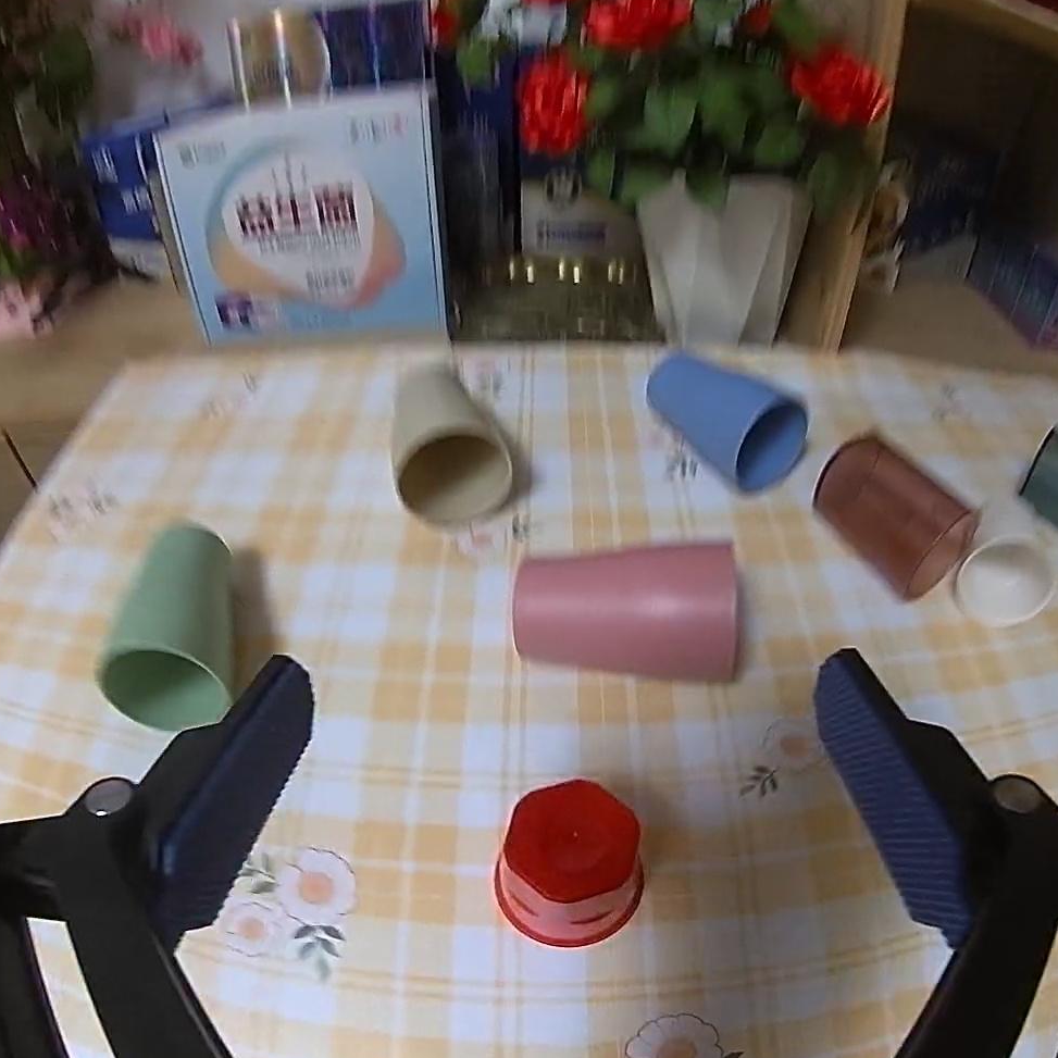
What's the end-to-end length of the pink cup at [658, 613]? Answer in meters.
0.106 m
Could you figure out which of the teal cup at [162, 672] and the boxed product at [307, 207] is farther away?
The boxed product
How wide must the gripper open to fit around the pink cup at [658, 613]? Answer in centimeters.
6.1 cm
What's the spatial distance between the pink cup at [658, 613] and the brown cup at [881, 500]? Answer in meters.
0.172 m
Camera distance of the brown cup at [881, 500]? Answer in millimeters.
373 mm
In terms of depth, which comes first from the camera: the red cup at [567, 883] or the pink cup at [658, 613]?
The red cup
